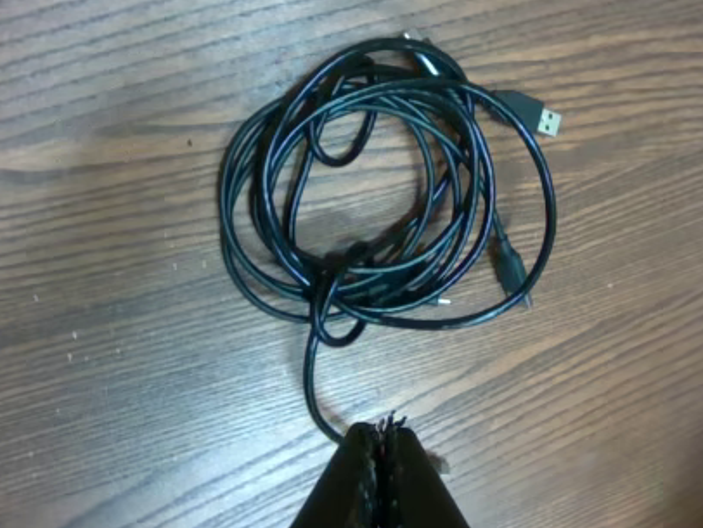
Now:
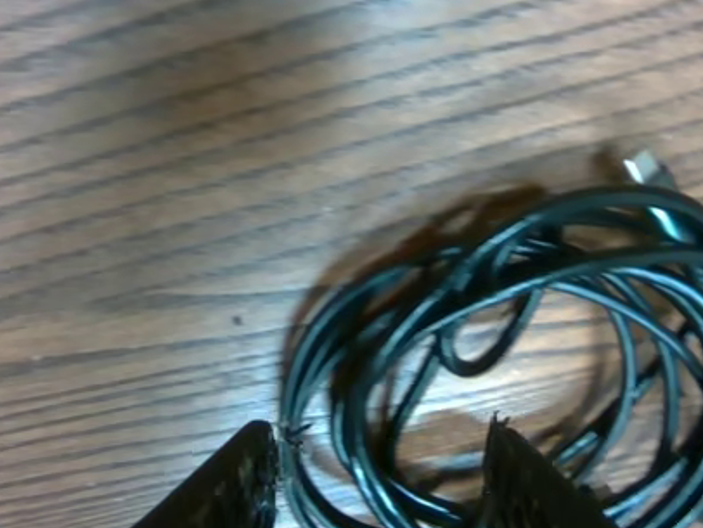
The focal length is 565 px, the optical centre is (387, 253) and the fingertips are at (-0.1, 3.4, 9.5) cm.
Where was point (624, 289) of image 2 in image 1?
[415, 111]
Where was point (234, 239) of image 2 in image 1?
[185, 89]
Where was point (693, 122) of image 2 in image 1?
[448, 21]
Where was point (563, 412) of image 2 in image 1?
[402, 212]
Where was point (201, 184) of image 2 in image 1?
[165, 54]
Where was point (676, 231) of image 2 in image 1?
[434, 69]
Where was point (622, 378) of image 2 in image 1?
[427, 175]
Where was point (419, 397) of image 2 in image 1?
[304, 184]
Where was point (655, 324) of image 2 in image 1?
[436, 130]
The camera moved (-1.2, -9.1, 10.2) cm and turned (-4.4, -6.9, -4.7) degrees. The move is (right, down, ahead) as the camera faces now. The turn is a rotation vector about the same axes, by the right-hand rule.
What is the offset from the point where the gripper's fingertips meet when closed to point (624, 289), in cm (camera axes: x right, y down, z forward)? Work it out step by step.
In image 1: (415, 111)
Lens distortion: small
Corrected for the turn = (415, 111) rotated by (4.4, 6.9, 4.7) degrees = (499, 67)
Shift in y = 67 - 289 = -222 px
Pixels from centre = 67 - 253 = -186 px
Depth = (focal length × move down - pixels from centre × move ahead) / shift = (565 × (-9.1) - (-186) × 10.2) / (-222) = (-5141.5 - (-1897.2)) / (-222) = -3244.3 / (-222) = 14.6 cm
Right of the camera = (x - centre x) × depth / focal length = (624 - 387) × 14.6 / 565 = 6.1 cm
Down from the camera = (y - centre y) × depth / focal length = (289 - 253) × 14.6 / 565 = 0.9 cm
From the fingertips = (right, down, depth) - fingertips = (6.1, 0.9, 14.6) - (-0.1, 3.4, 9.5) = (6.2, -2.5, 5.1) cm
Would closing now pinch that exact spot? no
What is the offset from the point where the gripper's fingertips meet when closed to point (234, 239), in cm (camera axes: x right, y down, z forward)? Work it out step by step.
In image 1: (185, 89)
Lens distortion: small
Corrected for the turn = (185, 89) rotated by (4.4, 6.9, 4.7) degrees = (270, 34)
Shift in y = 34 - 239 = -205 px
Pixels from centre = 34 - 253 = -219 px
Depth = (focal length × move down - pixels from centre × move ahead) / shift = (565 × (-9.1) - (-219) × 10.2) / (-205) = (-5141.5 - (-2233.8)) / (-205) = -2907.7 / (-205) = 14.2 cm
Right of the camera = (x - centre x) × depth / focal length = (234 - 387) × 14.2 / 565 = -3.8 cm
Down from the camera = (y - centre y) × depth / focal length = (239 - 253) × 14.2 / 565 = -0.4 cm
From the fingertips = (right, down, depth) - fingertips = (-3.8, -0.4, 14.2) - (-0.1, 3.4, 9.5) = (-3.7, -3.8, 4.7) cm
Would closing now pinch that exact spot? no
